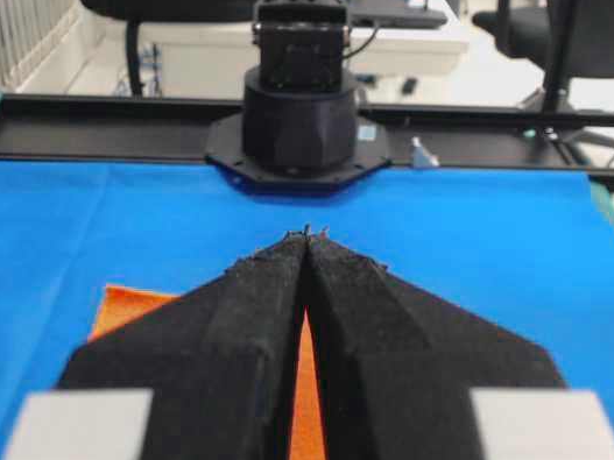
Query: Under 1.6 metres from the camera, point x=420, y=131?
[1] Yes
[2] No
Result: 1
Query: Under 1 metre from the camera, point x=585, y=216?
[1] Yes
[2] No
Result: 1
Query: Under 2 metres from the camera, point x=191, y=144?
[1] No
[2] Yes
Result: 2
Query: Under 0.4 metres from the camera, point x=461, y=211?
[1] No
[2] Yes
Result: 1
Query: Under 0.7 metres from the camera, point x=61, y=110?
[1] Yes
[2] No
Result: 2
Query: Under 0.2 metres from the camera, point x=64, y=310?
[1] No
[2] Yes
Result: 1
